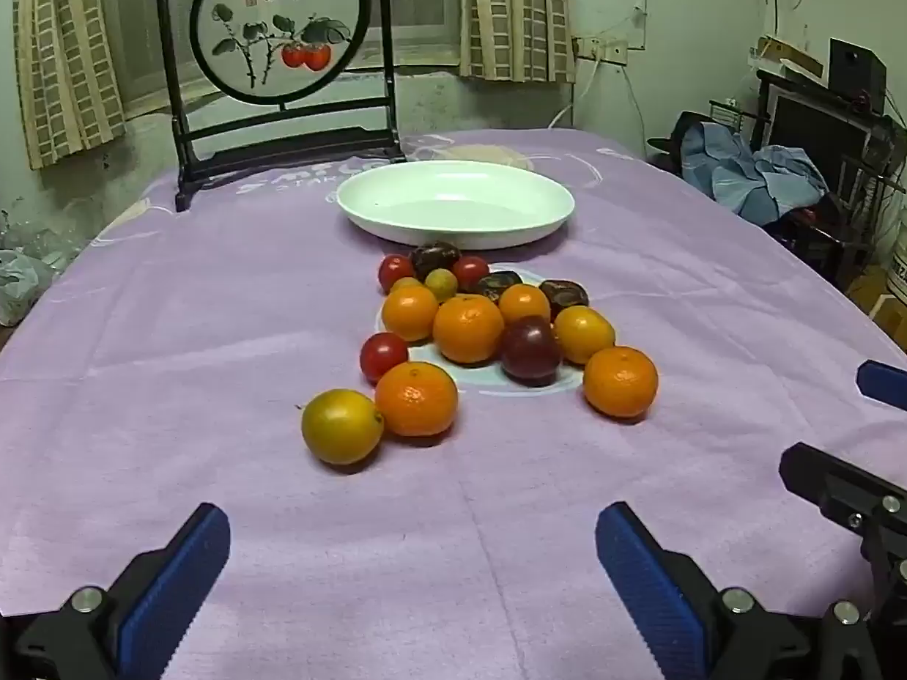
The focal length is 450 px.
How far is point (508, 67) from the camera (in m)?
0.907
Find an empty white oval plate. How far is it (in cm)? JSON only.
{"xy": [456, 203], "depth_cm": 48.5}
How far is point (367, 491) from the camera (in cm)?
21.0
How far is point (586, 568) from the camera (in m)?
0.166
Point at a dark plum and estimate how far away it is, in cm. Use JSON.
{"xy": [530, 348], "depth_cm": 24.7}
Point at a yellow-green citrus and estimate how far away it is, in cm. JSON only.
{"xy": [343, 425], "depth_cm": 20.5}
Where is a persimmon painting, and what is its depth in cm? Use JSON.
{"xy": [282, 44], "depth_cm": 50.8}
